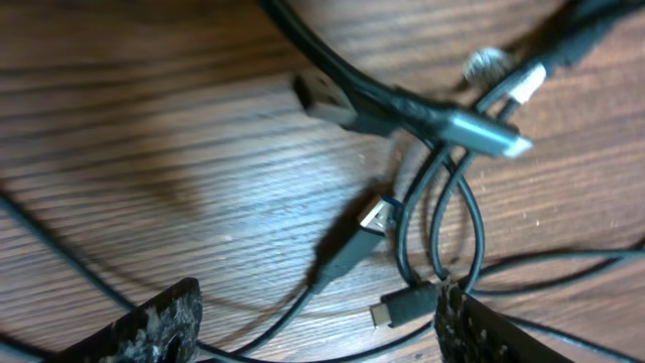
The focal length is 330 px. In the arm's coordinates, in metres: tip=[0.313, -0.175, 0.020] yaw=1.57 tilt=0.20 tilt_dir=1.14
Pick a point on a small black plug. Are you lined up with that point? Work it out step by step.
Small black plug: at (392, 310)
Where the gripper would land: (306, 233)
Offset right in the image ≈ 0.034 m
Offset up in the image ≈ -0.039 m
Image right, in the arm's axes = (cos(yaw), sin(yaw)) = (cos(1.57), sin(1.57)) = (0.001, 1.000)
Image up, in the arm's axes = (-sin(yaw), cos(yaw)) = (-1.000, 0.001)
Move = offset right × image right + offset up × image up = 0.034 × (0.001, 1.000) + (-0.039) × (-1.000, 0.001) = (0.039, 0.034) m
Goal = tip + move = (0.313, -0.175) + (0.039, 0.034) = (0.352, -0.141) m
Distance to move = √(0.039² + 0.034²) = 0.052 m
Lined up (within 0.02 m)? 0.052 ≥ 0.02, so no
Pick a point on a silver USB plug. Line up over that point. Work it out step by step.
Silver USB plug: at (375, 218)
Where the gripper would land: (306, 233)
Offset right in the image ≈ 0.024 m
Offset up in the image ≈ 0.008 m
Image right, in the arm's axes = (cos(yaw), sin(yaw)) = (cos(1.57), sin(1.57)) = (0.001, 1.000)
Image up, in the arm's axes = (-sin(yaw), cos(yaw)) = (-1.000, 0.001)
Move = offset right × image right + offset up × image up = 0.024 × (0.001, 1.000) + 0.008 × (-1.000, 0.001) = (-0.008, 0.024) m
Goal = tip + move = (0.313, -0.175) + (-0.008, 0.024) = (0.305, -0.151) m
Distance to move = √((-0.008)² + 0.024²) = 0.025 m
Lined up already (within 0.02 m)? 0.025 ≥ 0.02, so no
